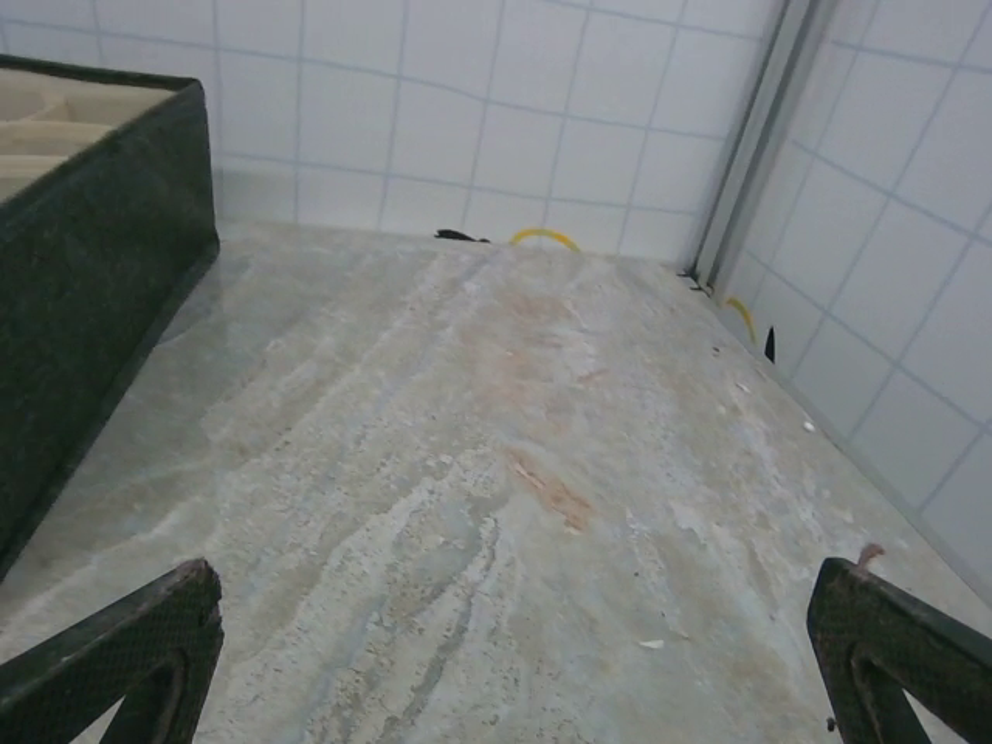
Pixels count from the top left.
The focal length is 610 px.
Does reaching the box located at <93, 264> mean moving the hand left or right?
Answer: left
Approach-axis distance from fingertips to the box located at <93, 264>, please. Roughly is fine. Don't use digits.
Answer: seventeen centimetres
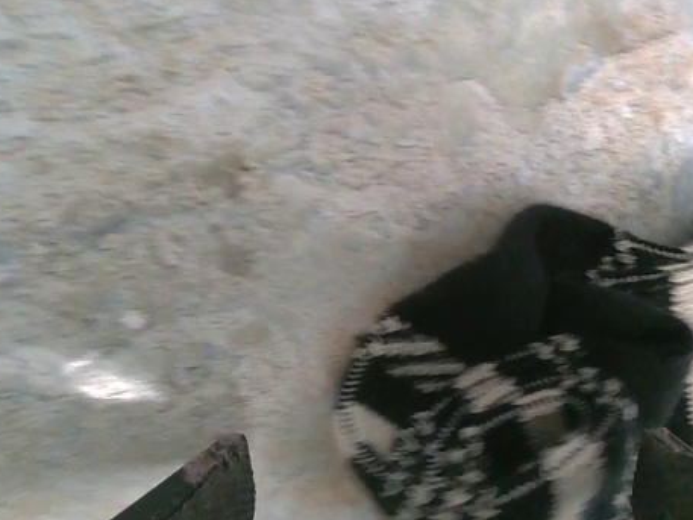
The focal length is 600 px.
Does reaching the sock located at <529, 394> mean moving the hand left or right?
Answer: right
